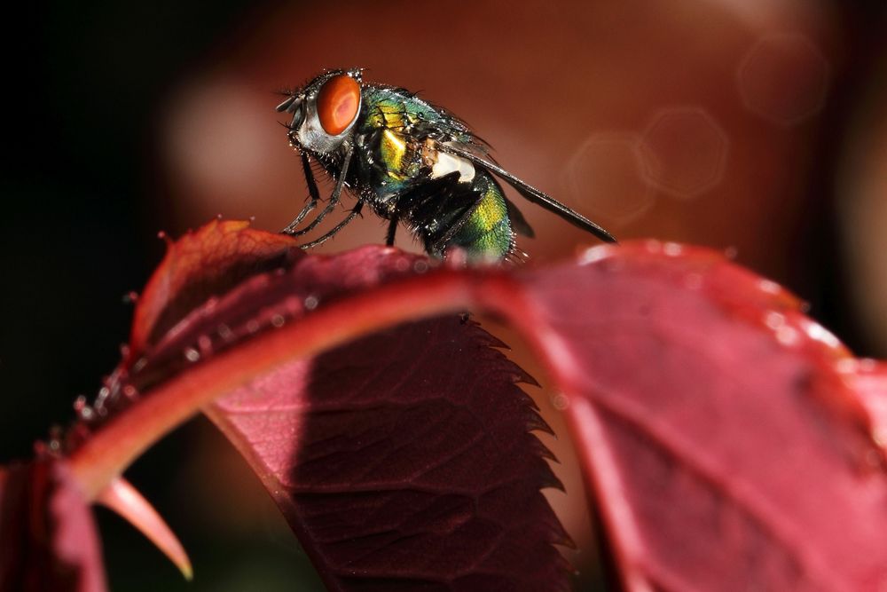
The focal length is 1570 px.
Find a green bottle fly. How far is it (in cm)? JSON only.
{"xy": [408, 169], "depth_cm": 4.8}
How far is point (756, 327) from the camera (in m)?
0.024
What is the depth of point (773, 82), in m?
0.068
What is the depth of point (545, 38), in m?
0.066
